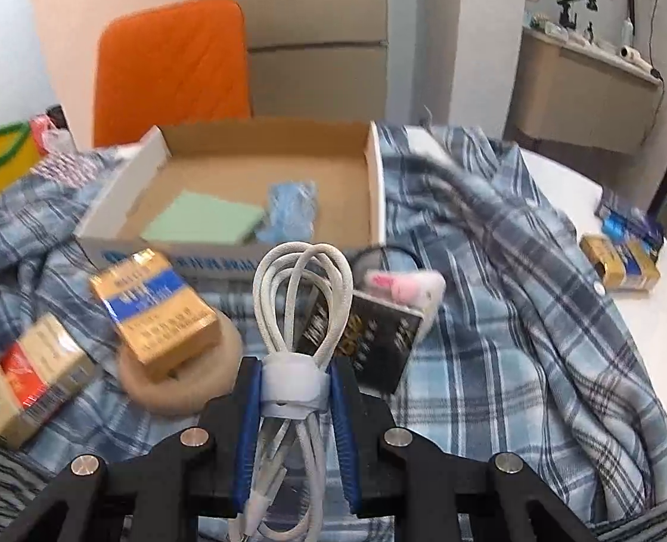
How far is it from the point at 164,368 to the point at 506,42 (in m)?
1.29

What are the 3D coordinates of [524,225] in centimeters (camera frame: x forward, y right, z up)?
(26.2, 15.3, 3.6)

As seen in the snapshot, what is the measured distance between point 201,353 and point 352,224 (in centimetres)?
16.6

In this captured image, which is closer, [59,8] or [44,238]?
[44,238]

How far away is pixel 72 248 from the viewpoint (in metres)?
0.29

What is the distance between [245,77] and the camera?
0.54 meters

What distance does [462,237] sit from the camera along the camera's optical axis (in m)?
0.29

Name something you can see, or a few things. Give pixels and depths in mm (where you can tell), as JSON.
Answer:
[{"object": "round tan wooden disc", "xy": [176, 383], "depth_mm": 184}, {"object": "blue plaid blanket", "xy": [504, 324], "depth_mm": 237}, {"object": "open shallow cardboard box", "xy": [376, 186], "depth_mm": 282}, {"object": "crumpled blue plastic packet", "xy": [292, 207], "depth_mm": 269}, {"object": "coiled white charging cable", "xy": [295, 324]}, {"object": "orange chair", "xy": [173, 67], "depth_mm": 543}]

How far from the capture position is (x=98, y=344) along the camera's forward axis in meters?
0.21

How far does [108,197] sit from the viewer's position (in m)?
0.28

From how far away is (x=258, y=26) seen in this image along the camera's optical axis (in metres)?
0.83

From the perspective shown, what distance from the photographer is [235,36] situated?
50.0 centimetres

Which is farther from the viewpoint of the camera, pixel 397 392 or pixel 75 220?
pixel 75 220

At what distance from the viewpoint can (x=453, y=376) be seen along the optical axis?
21.2 centimetres

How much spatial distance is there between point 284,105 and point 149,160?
0.77 metres

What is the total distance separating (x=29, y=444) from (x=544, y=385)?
33.3 centimetres

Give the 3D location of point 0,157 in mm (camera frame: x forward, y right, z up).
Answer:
(280, -387, 138)

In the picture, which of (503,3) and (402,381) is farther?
(503,3)
